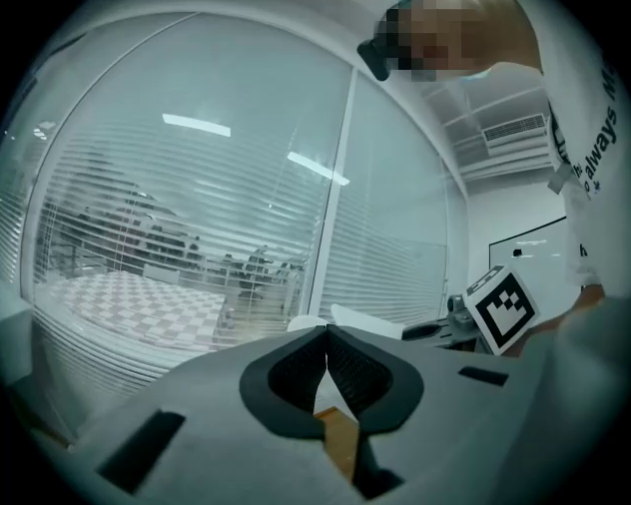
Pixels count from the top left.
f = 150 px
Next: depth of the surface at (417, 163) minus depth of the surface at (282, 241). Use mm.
373mm
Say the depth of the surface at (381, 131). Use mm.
608mm
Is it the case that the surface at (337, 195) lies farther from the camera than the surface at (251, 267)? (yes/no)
Yes
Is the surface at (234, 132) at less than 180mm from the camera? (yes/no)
No
